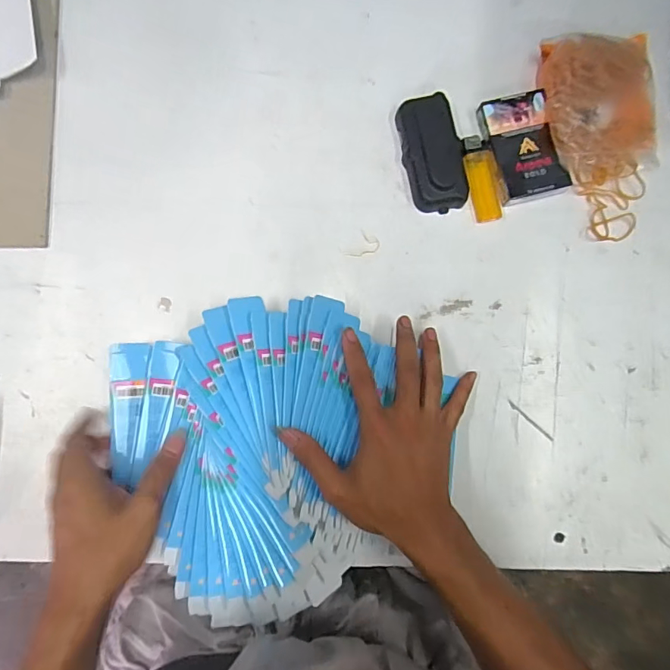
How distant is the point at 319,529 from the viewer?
387 millimetres

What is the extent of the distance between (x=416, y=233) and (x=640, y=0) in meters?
0.321

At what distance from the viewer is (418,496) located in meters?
0.355

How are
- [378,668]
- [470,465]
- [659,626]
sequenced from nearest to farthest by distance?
[378,668]
[470,465]
[659,626]

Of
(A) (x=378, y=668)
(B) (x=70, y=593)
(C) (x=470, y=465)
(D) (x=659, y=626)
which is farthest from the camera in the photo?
(D) (x=659, y=626)

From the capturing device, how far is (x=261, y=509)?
377 millimetres

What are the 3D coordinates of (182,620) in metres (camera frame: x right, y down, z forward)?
(-0.134, 0.250, 0.402)

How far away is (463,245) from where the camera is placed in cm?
43.9

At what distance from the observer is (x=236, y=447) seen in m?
0.381

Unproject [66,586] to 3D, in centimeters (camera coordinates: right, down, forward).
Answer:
(-17.8, 16.6, 30.2)

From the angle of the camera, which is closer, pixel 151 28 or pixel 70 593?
pixel 70 593

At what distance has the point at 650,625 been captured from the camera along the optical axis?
3.515ft

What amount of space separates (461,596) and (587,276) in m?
0.298

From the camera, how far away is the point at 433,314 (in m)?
0.431

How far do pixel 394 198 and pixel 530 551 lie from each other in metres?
0.340

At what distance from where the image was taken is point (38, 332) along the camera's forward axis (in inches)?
16.38

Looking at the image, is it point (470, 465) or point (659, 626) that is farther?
point (659, 626)

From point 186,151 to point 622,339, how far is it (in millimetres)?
444

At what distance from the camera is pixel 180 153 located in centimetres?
44.4

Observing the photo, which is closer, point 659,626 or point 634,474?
point 634,474

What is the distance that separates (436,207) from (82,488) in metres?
0.376

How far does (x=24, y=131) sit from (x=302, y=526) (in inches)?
17.50

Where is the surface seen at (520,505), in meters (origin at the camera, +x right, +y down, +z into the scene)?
(0.165, 0.152, 0.418)
